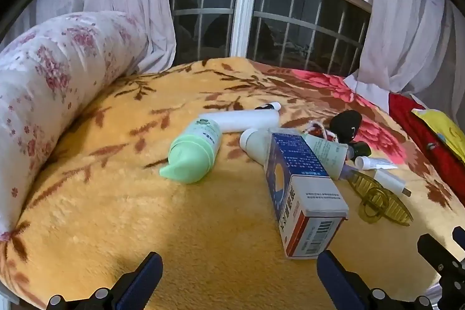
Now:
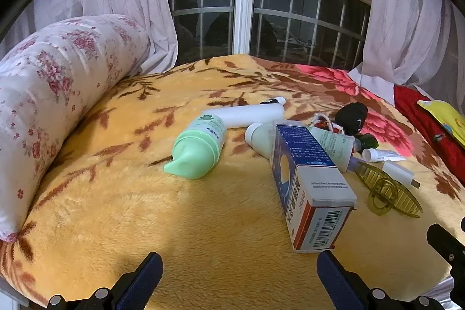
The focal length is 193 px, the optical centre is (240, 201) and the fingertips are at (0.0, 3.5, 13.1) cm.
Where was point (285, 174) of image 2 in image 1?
[279, 183]
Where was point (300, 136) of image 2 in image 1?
[295, 145]
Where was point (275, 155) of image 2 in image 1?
[269, 161]
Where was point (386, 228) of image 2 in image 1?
[377, 236]
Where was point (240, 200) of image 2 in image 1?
[234, 206]
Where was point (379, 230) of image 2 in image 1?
[370, 237]
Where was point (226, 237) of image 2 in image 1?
[221, 243]
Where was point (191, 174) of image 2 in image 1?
[186, 179]
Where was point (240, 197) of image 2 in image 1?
[234, 203]
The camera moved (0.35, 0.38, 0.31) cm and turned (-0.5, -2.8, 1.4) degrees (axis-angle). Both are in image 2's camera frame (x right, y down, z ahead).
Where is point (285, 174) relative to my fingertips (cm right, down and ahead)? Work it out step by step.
In image 1: (279, 183)
Lens distortion: small
Without the rotation = (279, 183) rotated by (0.5, 2.8, -1.4) degrees = (288, 180)
Shift in y = 180 − 174 = 6 px, too small to triangulate
Depth by eye ≈ 14.3 cm
Right of the camera = (x − centre x) × depth ÷ focal length = (285 − 240) × 14.3 ÷ 193 = 3.3 cm
Down from the camera = (y − centre y) × depth ÷ focal length = (174 − 201) × 14.3 ÷ 193 = -2.0 cm
From the fingertips = (right, down, depth) − fingertips = (3.3, -2.0, 14.3) − (0.0, 3.5, 13.1) = (3.3, -5.5, 1.2) cm
Between the fingers? no
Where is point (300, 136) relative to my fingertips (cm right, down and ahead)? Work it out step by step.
In image 1: (295, 145)
Lens distortion: small
Without the rotation = (295, 145) rotated by (0.5, 2.8, -1.4) degrees = (304, 141)
Shift in y = 141 − 136 = 5 px, too small to triangulate
Depth by eye ≈ 14.5 cm
Right of the camera ≈ 4.8 cm
Down from the camera ≈ -5.2 cm
From the fingertips = (right, down, depth) − fingertips = (4.8, -5.2, 14.5) − (0.0, 3.5, 13.1) = (4.8, -8.7, 1.4) cm
Between the fingers? no
